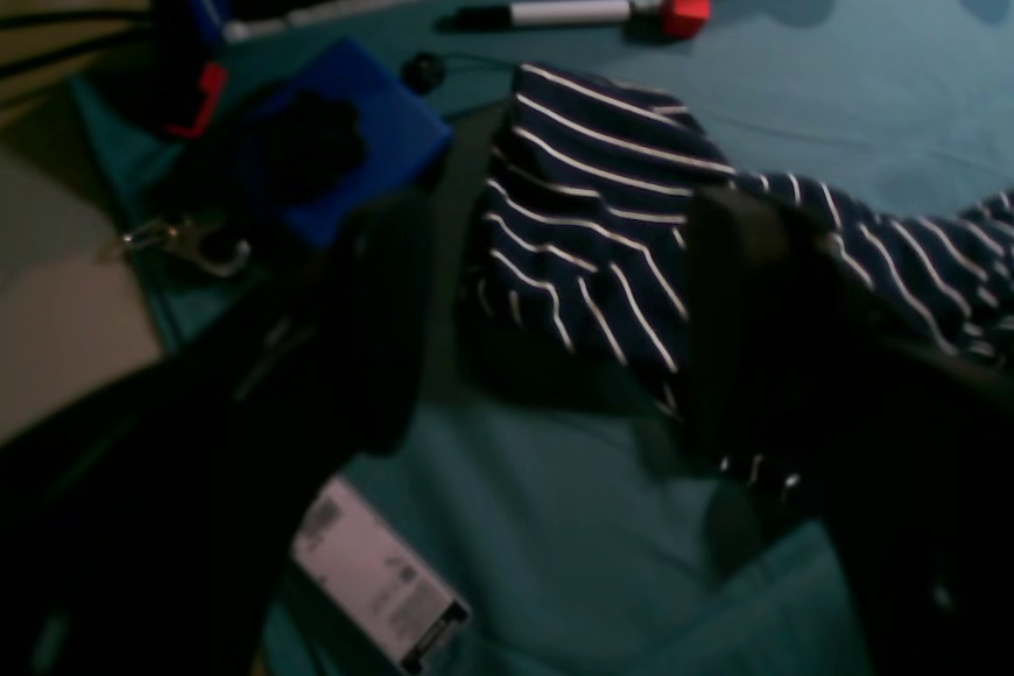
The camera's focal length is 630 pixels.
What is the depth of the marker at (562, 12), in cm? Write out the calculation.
Physical span ≈ 13.7 cm
Opposite edges: (453, 19), (631, 9)
Apparent span = √((631 − 453)² + (19 − 9)²) = 178 px
Distance from the camera = focal length × physical span ÷ apparent span = 630 × 13.7 ÷ 178 = 48.5 cm
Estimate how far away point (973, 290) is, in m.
0.443
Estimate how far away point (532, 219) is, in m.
0.404
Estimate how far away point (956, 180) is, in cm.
52.6
